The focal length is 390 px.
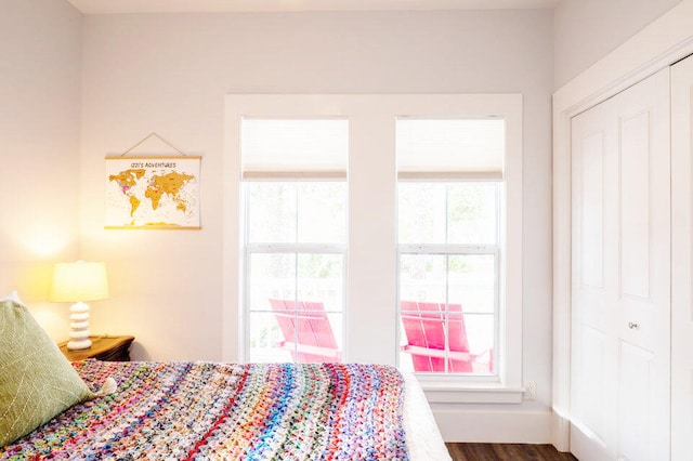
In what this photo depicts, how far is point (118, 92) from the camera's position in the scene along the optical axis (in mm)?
2654

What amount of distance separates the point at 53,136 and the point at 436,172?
242 centimetres

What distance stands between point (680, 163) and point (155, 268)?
9.53 feet

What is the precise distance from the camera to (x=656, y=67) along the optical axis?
1752 mm

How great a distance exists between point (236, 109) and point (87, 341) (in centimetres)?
169

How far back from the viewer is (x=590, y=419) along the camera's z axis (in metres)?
2.26

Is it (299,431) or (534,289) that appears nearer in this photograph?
(299,431)

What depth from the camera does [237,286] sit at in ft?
8.61

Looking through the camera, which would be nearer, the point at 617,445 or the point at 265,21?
the point at 617,445

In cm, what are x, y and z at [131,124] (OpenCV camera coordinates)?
(-144, -71, 265)

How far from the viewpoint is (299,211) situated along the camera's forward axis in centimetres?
270

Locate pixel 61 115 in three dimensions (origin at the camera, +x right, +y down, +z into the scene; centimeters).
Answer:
(-180, -73, 250)

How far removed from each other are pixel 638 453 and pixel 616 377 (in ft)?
1.14

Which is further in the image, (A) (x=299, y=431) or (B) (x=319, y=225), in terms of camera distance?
(B) (x=319, y=225)

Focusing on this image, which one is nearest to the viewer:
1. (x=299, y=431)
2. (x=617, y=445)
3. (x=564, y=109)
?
(x=299, y=431)

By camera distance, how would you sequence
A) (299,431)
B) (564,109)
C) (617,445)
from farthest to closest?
(564,109) > (617,445) > (299,431)

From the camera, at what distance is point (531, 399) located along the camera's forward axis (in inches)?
101

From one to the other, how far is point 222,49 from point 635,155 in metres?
2.49

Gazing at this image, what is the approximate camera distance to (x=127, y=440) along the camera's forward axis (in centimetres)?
115

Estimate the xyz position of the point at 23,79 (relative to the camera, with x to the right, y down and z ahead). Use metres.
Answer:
(-1.82, -0.85, 2.22)

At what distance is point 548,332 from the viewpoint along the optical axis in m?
2.57

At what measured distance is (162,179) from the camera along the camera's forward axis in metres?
2.64

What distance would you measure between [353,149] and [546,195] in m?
1.29
